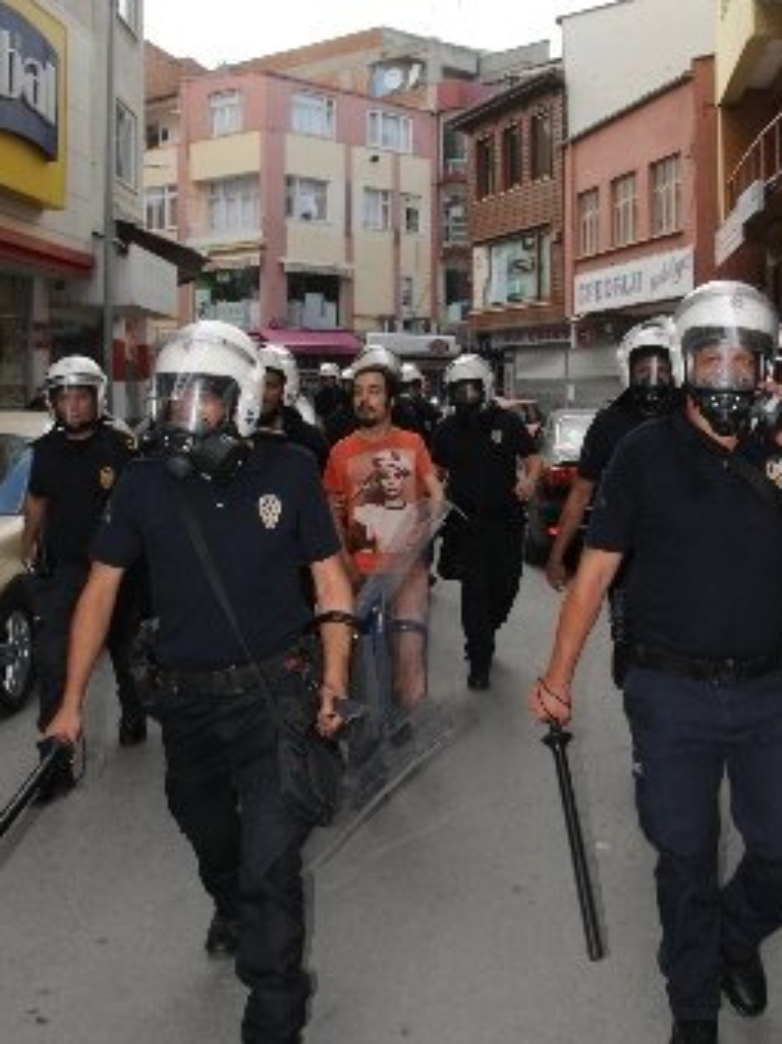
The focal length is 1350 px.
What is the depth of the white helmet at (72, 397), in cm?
590.2
